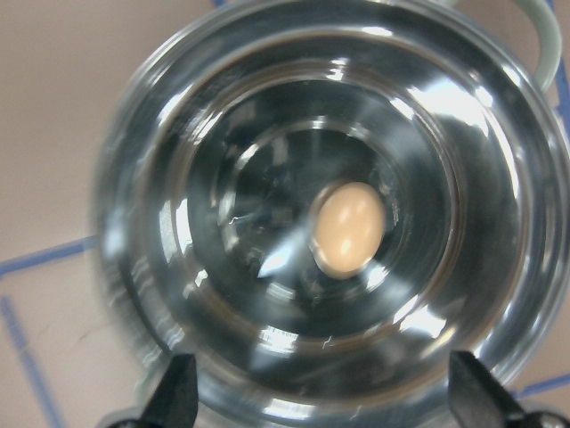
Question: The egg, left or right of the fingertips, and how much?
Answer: 2.5 cm right

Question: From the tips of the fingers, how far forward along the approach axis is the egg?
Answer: ~13.6 cm

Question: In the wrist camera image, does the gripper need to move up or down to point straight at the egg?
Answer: Up

